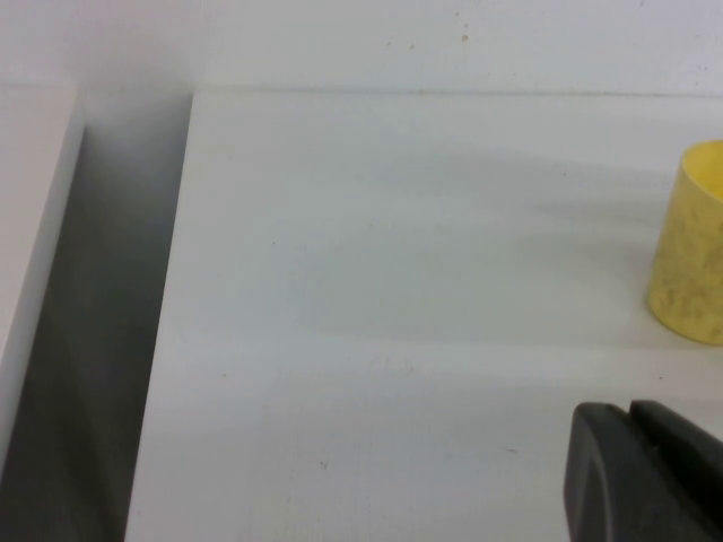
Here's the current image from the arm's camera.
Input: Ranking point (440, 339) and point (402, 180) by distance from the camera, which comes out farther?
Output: point (402, 180)
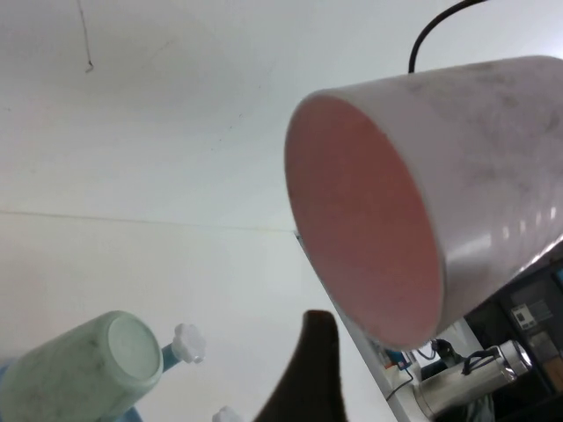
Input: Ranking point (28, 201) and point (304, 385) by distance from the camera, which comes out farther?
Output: point (28, 201)
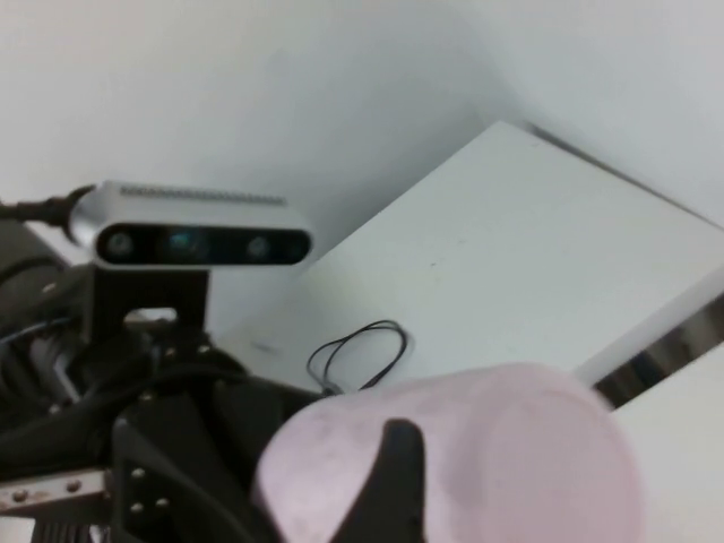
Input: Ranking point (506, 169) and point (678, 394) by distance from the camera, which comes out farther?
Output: point (506, 169)
